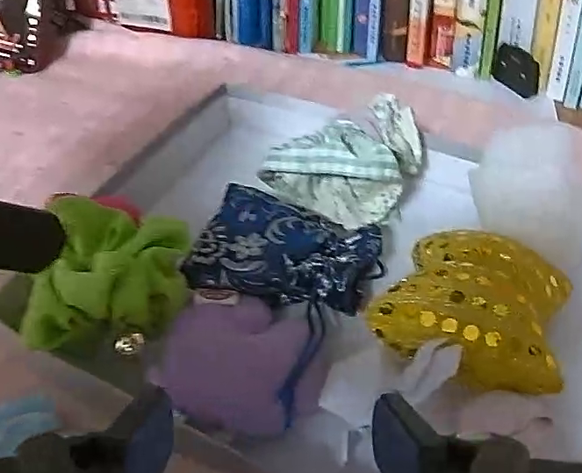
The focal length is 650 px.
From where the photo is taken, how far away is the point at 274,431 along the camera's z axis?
0.795 ft

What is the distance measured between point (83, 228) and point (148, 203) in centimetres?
10.0

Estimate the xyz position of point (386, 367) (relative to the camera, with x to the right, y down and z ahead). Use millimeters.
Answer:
(36, 49, 244)

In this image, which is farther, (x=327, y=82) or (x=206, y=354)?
(x=327, y=82)

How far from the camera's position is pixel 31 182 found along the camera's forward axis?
0.404 metres

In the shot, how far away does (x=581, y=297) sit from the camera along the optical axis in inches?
12.72

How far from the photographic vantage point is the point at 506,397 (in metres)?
0.232

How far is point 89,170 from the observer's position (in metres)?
0.409

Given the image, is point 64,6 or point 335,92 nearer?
point 335,92

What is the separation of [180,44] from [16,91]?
0.461ft

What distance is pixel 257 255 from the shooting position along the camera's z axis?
304mm

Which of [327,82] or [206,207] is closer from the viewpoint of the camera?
[206,207]

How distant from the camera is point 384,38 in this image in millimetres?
513

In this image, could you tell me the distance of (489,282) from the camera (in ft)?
0.862

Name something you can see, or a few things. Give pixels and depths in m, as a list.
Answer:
- green scrunchie [104, 283]: 0.256 m
- shallow grey tray [189, 117]: 0.397 m
- green checked cloth [348, 164]: 0.317 m
- navy flowered pouch [277, 256]: 0.305 m
- gold sequined cushion [471, 311]: 0.243 m
- purple pouch [233, 361]: 0.261 m

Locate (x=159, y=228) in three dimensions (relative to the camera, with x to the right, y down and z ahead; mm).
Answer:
(-58, -4, 287)

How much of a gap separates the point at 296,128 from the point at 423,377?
0.728ft

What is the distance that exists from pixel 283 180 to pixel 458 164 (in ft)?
0.352
